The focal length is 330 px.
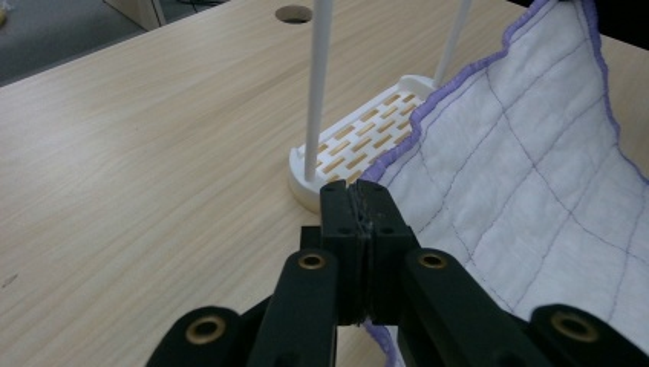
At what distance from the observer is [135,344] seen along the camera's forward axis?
0.179m

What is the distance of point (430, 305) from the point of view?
0.191 ft

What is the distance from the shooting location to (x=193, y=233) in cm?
22.2

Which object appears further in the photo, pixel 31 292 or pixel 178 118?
pixel 178 118

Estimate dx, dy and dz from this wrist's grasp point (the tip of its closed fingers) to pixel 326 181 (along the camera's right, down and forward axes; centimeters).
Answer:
(-0.8, -0.9, 12.5)

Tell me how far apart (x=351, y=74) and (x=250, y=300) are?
9.56 inches

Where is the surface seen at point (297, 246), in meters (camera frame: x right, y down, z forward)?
(-0.018, 0.042, 0.219)

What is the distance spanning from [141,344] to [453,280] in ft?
0.599

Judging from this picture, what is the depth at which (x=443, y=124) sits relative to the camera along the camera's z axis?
183 mm

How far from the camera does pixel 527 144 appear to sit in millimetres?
226

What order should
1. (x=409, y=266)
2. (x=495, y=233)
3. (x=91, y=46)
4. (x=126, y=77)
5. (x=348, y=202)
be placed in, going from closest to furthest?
(x=409, y=266)
(x=348, y=202)
(x=495, y=233)
(x=126, y=77)
(x=91, y=46)

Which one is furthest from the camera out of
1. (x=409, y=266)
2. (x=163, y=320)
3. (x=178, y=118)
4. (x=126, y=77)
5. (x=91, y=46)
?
(x=91, y=46)

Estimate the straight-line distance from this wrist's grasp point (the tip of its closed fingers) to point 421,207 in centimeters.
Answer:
6.9

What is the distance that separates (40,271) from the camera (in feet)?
0.655

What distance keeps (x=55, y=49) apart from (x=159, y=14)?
17.76 inches

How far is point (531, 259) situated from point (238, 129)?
0.240 m

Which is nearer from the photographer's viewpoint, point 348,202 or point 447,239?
point 348,202

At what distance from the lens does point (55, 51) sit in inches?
54.19

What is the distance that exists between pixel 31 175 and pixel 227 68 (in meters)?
0.187

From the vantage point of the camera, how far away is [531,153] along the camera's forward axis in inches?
9.00

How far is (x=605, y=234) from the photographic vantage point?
23.1cm

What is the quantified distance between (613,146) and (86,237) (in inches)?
15.55

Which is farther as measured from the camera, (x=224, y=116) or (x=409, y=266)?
(x=224, y=116)

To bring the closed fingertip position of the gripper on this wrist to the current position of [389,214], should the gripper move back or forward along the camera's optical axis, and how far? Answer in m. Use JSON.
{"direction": "back", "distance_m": 0.026}

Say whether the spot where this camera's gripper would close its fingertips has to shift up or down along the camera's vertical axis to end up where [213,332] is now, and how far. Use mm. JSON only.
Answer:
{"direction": "down", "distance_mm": 18}

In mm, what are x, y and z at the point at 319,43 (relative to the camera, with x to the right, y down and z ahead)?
(-2, -59, 139)

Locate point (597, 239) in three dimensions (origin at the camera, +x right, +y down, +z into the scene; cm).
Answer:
(19.0, 3.9, 22.9)
